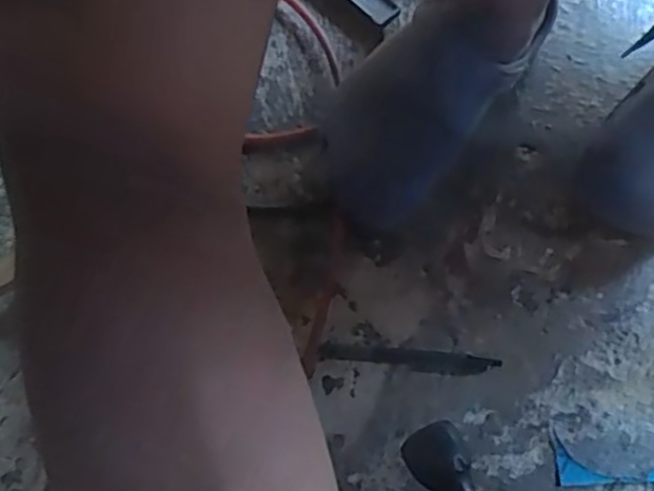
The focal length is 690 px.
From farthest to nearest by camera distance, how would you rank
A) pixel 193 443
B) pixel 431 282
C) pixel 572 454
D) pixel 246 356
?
pixel 431 282 > pixel 572 454 > pixel 246 356 > pixel 193 443

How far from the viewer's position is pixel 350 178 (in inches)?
21.41

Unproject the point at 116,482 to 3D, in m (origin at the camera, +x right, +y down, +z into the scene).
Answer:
(-0.050, 0.056, 0.160)

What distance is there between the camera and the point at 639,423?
51.2cm

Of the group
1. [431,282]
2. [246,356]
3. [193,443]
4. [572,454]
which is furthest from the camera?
[431,282]

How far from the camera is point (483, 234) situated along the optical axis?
564 mm

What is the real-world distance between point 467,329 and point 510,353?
0.122 ft

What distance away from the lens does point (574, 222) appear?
564 millimetres

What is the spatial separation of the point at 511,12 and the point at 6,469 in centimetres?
49.5

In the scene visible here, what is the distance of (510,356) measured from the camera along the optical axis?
1.733ft

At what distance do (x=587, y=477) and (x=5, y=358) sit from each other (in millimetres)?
446

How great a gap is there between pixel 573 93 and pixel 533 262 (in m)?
0.164

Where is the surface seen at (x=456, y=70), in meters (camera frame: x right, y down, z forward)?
(0.097, -0.130, 0.532)

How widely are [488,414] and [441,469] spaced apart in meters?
0.098

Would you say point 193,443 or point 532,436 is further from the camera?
point 532,436

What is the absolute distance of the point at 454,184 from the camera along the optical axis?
0.575 metres

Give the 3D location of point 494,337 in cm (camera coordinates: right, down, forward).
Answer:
(12.9, 7.2, 53.2)

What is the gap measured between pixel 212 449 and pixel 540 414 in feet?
1.338

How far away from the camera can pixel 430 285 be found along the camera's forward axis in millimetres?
552

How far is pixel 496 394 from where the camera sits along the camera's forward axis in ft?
1.701

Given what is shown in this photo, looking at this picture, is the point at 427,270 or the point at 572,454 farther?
the point at 427,270

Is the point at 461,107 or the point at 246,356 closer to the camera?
the point at 246,356

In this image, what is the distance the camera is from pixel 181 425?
0.164m
